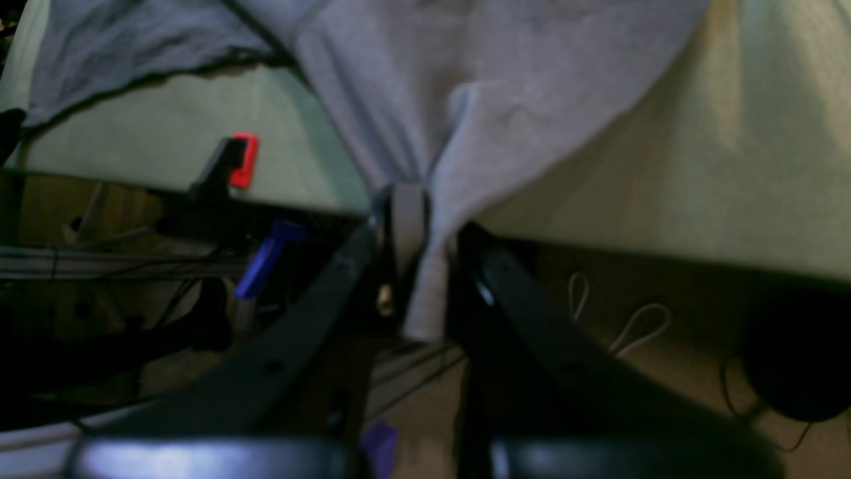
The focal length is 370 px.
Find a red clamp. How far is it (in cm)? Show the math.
Location: (241, 175)
Opposite edges: (241, 187), (246, 133)
Apparent size = √((246 - 241)² + (187 - 133)²) = 54 px
Actual size ≈ 3.3 cm
Depth = focal length · actual size / apparent size = 370 · 3.3 / 54 = 22.6 cm
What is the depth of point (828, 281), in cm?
11.9
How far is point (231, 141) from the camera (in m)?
0.219
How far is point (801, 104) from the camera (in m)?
0.122
